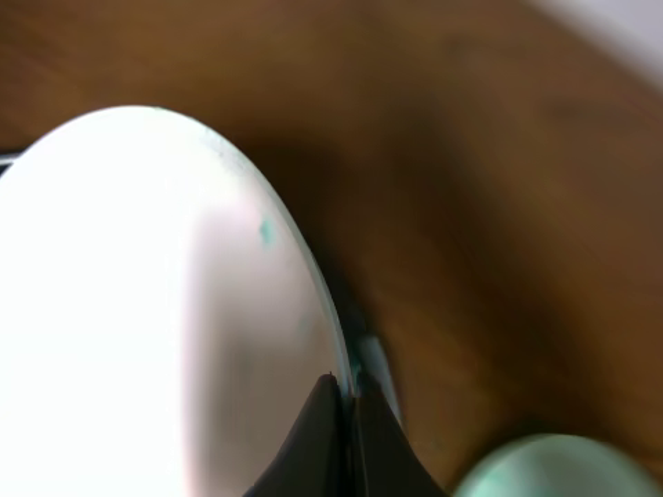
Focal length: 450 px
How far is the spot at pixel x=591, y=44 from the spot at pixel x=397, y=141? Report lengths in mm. roughly 242 millimetres
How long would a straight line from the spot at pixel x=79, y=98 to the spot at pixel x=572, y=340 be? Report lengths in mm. Roughly 398 millimetres.
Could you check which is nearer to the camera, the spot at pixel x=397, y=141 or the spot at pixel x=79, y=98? The spot at pixel x=79, y=98, I think.
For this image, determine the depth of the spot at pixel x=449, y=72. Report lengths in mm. Depth: 371 millimetres.
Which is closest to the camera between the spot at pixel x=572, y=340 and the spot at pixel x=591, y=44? The spot at pixel x=572, y=340 is nearer.
